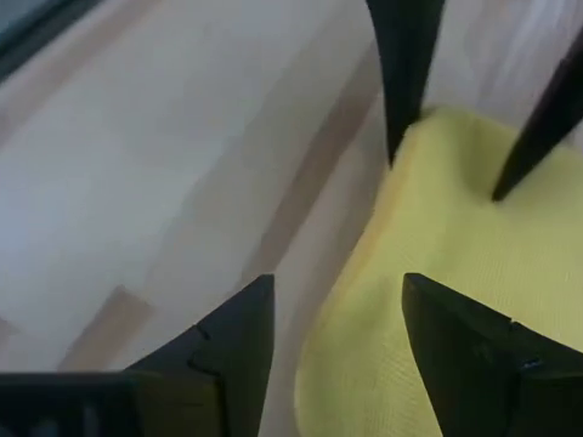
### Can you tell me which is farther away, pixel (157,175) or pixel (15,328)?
pixel (157,175)

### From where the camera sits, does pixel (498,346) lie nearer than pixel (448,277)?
yep

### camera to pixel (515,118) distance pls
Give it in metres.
0.192

